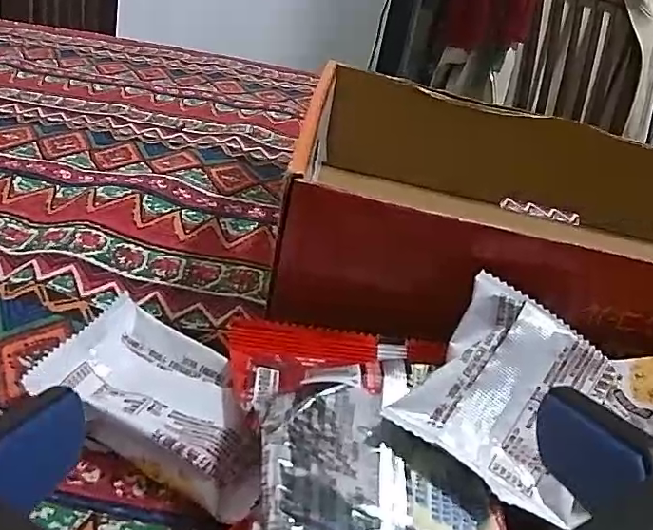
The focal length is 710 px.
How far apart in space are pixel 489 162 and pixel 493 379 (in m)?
0.275

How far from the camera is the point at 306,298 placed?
262 millimetres

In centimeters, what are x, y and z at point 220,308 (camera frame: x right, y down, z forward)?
(-4.4, 1.8, 29.2)

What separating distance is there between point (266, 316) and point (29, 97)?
32.1 centimetres

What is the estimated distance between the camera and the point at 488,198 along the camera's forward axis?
47.1 centimetres

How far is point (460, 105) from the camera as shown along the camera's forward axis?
1.456ft

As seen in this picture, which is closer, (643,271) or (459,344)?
(459,344)

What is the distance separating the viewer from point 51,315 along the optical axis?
0.845 feet

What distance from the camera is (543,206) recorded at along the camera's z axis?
47.0 cm

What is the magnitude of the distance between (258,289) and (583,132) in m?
0.259

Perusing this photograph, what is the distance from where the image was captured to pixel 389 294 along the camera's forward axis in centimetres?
25.8

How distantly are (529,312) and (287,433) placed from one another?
91 mm

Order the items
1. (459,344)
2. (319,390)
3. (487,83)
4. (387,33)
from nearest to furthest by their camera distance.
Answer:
(319,390)
(459,344)
(487,83)
(387,33)

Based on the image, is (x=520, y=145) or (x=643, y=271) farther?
(x=520, y=145)

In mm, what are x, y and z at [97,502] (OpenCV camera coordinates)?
(-64, 68, 187)

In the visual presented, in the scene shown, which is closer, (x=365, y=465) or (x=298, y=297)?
(x=365, y=465)

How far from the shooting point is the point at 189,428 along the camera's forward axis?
0.203 metres

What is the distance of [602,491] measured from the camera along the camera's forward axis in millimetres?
110

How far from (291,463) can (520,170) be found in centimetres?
34.0

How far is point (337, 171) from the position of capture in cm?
46.5

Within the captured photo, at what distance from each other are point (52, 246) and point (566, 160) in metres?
0.328

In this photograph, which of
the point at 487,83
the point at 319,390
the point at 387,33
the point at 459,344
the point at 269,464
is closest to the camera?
the point at 269,464

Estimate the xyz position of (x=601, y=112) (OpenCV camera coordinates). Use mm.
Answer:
(696, -377, 1675)
